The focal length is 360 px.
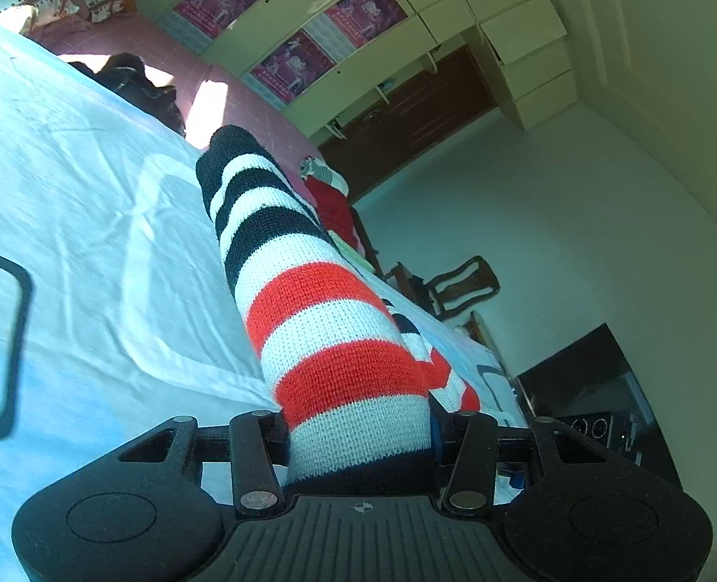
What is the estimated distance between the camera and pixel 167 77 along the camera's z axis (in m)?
1.083

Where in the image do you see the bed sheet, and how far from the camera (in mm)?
(102, 278), 196 mm

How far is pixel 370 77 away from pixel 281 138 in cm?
121.0

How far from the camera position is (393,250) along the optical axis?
3510 mm

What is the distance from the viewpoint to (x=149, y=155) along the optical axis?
0.312m

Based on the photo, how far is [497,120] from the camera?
10.924 feet

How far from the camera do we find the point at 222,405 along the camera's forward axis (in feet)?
0.766

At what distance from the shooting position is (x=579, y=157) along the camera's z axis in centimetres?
266.2

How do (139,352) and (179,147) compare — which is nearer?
(139,352)

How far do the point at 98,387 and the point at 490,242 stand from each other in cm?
309.9

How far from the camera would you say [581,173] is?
2613 mm

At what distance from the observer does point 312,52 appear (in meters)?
2.072

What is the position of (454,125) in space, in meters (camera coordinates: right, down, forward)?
(1.002, -1.780, 3.437)

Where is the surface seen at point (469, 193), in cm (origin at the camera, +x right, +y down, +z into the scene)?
(105.3, -94.4, 323.6)

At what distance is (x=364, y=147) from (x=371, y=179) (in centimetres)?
43.9

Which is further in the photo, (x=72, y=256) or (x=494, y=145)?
(x=494, y=145)

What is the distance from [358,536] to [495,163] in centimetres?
364.5

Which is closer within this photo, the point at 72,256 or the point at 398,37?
the point at 72,256
